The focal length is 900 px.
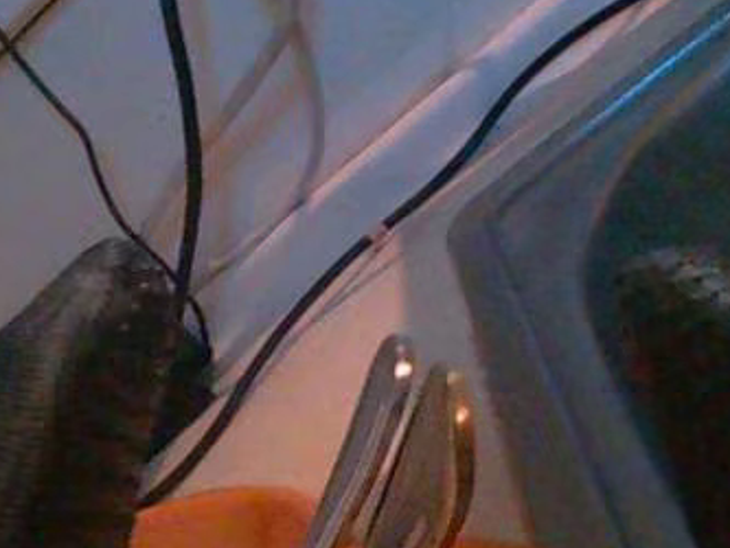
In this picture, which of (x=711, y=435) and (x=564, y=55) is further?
(x=564, y=55)

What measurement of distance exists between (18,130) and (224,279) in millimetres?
129

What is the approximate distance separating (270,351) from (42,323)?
0.346 meters

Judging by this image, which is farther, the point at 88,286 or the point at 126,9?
the point at 126,9

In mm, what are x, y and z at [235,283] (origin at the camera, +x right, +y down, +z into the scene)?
(-69, 6, 470)

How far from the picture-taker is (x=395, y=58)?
0.429 m

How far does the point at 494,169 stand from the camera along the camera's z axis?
15.98 inches

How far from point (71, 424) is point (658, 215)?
28.5 centimetres

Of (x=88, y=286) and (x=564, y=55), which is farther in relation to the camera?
(x=564, y=55)

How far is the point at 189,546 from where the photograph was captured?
0.732 ft

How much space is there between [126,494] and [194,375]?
377 millimetres

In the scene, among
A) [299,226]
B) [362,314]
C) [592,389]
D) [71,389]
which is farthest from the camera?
[299,226]

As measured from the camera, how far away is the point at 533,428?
9.99 inches

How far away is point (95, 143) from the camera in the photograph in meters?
0.434

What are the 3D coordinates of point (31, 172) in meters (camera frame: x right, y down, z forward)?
(-0.169, -0.051, 0.439)

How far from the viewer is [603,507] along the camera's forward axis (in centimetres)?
21.4

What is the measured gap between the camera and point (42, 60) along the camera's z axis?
41.6 centimetres

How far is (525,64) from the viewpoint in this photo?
1.390ft

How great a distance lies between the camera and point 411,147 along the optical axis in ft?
1.449

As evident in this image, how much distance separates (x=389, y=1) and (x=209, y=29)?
0.087 meters

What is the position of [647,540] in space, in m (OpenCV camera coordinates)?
(0.061, 0.058, 0.199)

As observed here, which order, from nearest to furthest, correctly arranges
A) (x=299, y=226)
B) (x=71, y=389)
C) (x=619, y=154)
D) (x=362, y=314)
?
(x=71, y=389) → (x=619, y=154) → (x=362, y=314) → (x=299, y=226)

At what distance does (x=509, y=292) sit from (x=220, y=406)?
178mm
